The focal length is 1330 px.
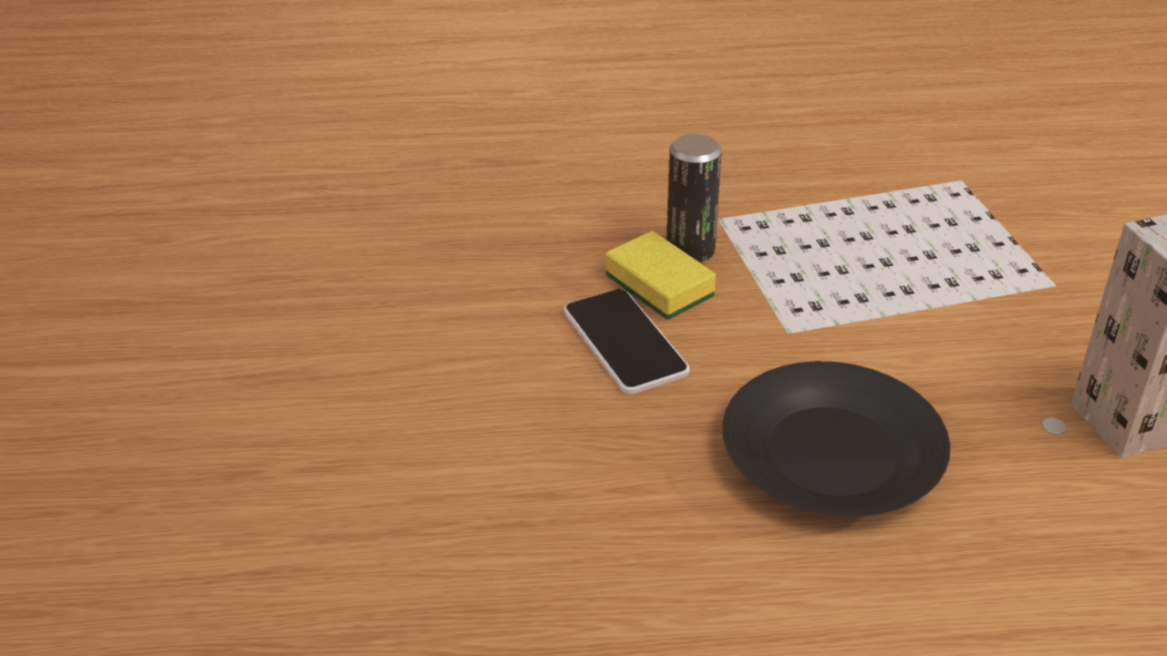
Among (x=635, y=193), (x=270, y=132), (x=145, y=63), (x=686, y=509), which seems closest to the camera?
(x=686, y=509)

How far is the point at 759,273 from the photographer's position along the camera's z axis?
1.401 meters

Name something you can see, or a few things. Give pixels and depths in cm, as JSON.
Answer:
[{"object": "can", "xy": [694, 195], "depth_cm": 135.5}, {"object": "coin", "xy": [1054, 426], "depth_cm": 121.1}]

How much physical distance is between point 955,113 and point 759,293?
46.4cm

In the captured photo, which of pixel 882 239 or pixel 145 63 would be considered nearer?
pixel 882 239

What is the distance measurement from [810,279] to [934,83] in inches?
18.63

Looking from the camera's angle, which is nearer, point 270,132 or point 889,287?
point 889,287

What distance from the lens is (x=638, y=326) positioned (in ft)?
4.334

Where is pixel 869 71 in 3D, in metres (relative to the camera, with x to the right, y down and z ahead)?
(0.375, -0.337, 1.747)

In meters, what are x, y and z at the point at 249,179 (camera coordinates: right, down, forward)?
(-0.391, -0.174, 1.556)

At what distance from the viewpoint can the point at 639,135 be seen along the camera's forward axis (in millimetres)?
1625

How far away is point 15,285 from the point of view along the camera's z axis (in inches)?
55.03

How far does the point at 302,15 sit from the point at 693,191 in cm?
80.3

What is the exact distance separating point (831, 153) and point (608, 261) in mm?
366

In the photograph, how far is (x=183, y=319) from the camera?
1350mm

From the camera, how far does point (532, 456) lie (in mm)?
1190

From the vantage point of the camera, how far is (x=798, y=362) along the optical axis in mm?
1289

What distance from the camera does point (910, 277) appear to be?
1394mm
